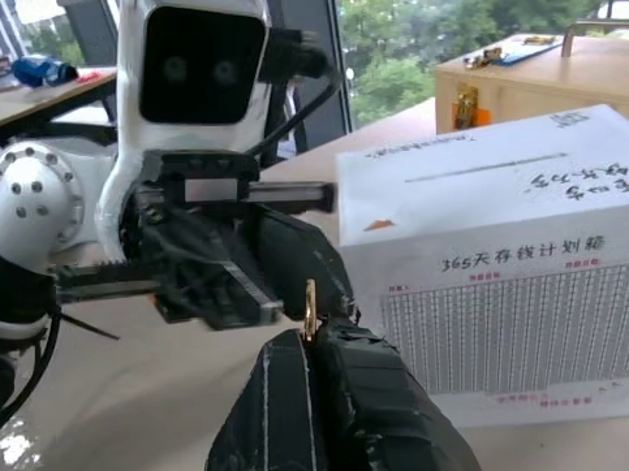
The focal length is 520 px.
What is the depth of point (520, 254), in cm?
23.1
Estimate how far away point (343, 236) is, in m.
0.247
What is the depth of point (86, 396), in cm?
41.0
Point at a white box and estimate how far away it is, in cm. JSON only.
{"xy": [512, 249], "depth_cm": 23.1}
